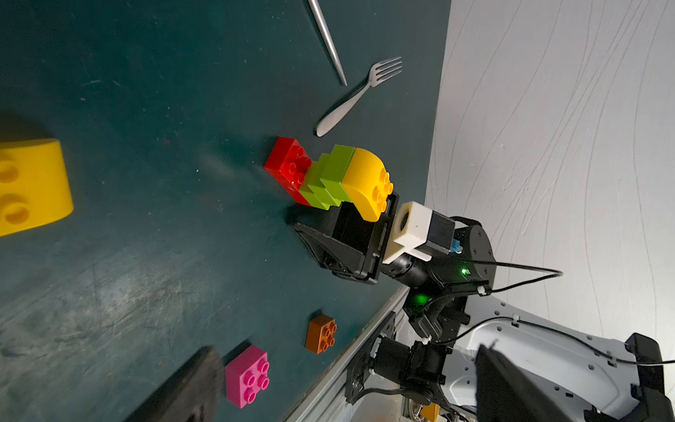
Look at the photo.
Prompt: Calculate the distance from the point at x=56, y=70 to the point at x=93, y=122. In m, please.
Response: 0.025 m.

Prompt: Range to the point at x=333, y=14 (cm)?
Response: 31.2 cm.

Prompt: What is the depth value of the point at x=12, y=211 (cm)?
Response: 12.9 cm.

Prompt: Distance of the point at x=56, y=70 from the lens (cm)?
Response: 14.4 cm.

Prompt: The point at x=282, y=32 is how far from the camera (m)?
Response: 0.257 m.

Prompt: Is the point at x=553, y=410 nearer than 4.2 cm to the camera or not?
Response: No.

